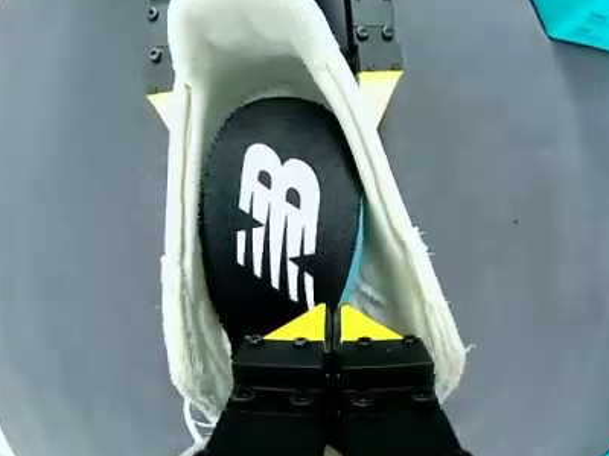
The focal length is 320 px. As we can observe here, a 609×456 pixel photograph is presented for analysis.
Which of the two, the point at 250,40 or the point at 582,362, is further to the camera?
the point at 582,362

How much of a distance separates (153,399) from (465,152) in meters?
0.265

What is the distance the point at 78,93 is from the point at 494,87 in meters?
0.307

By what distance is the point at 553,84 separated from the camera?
0.541 feet

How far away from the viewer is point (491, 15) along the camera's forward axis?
0.167 metres

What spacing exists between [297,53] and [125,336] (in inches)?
7.98

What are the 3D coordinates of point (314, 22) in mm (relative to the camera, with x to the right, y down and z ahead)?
(2, -57, 76)

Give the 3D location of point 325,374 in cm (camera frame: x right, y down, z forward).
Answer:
(0.5, 3.9, 7.7)

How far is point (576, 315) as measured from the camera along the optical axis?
0.541ft

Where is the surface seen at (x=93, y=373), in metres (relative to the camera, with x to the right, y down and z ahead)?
(-0.164, 0.117, 0.190)

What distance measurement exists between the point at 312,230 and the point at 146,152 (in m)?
0.137

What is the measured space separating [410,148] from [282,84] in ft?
0.317

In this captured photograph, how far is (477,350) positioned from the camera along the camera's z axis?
171 millimetres

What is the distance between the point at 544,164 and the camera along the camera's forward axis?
0.167 metres

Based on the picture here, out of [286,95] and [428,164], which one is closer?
[286,95]

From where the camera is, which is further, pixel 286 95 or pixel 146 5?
pixel 146 5

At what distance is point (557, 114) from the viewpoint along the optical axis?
0.165 metres

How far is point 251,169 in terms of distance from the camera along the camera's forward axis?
0.108 meters

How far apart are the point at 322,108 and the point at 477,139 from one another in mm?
118

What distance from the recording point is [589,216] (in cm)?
16.4

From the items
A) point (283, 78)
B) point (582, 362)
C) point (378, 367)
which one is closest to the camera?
point (378, 367)

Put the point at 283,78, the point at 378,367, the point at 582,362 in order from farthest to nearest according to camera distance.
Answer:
the point at 582,362
the point at 283,78
the point at 378,367

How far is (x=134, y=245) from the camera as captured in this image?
185mm
